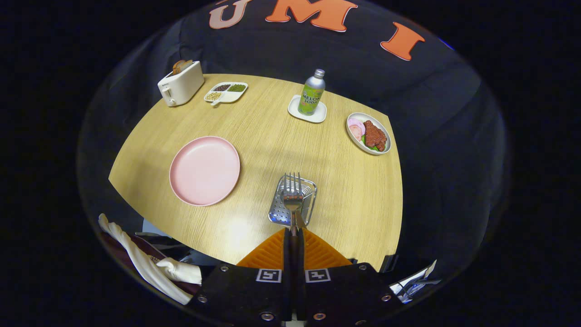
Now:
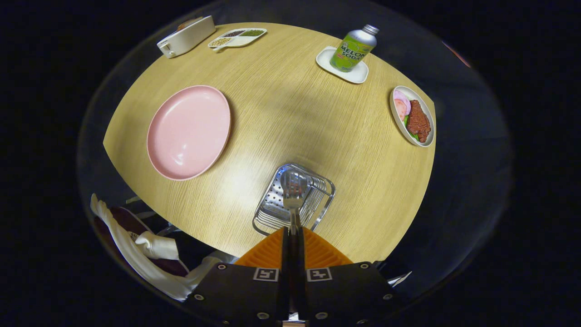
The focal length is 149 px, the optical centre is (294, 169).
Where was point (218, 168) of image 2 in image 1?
[232, 197]
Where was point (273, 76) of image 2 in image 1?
[260, 128]
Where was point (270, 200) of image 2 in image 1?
[276, 213]
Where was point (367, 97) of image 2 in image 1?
[329, 130]
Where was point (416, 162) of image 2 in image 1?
[382, 167]
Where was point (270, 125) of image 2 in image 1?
[266, 162]
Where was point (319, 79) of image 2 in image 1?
[293, 125]
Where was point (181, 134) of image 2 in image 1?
[199, 173]
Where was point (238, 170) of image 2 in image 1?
[249, 195]
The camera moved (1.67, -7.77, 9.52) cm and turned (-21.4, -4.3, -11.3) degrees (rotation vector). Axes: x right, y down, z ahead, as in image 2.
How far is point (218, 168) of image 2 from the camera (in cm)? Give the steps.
Match in image 1: (232, 197)
Lens distortion: too large to triangulate
Estimated depth ≈ 24.2 cm
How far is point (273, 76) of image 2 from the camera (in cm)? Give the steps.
Match in image 1: (260, 128)
Lens distortion: too large to triangulate
Estimated depth ≈ 25.5 cm
